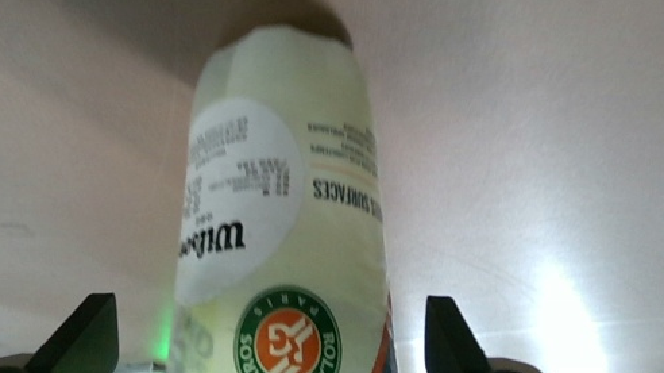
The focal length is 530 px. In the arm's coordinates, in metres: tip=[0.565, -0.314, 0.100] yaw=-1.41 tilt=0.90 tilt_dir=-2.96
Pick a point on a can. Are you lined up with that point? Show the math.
Can: at (280, 297)
Spot straight below the gripper: (270, 61)
Gap right in the picture ~ 0.004 m
Gap up in the picture ~ 0.024 m (as if seen from straight overhead; perspective puts the point's pixel below the landing spot)
Picture right, in the arm's axes = (cos(yaw), sin(yaw)) = (cos(-1.41), sin(-1.41)) = (0.160, -0.987)
Picture up, in the arm's axes = (-sin(yaw), cos(yaw)) = (0.987, 0.160)
Move = gap right * picture right + gap up * picture up = 0.004 * (0.160, -0.987) + 0.024 * (0.987, 0.160) = (0.024, 0.000) m
Goal = tip + move = (0.565, -0.314) + (0.024, 0.000) = (0.589, -0.314) m
Length of the move = sqrt(0.024**2 + 0.000**2) = 0.024 m
Lined up (within 0.02 m)? 0.024 >= 0.02, so no
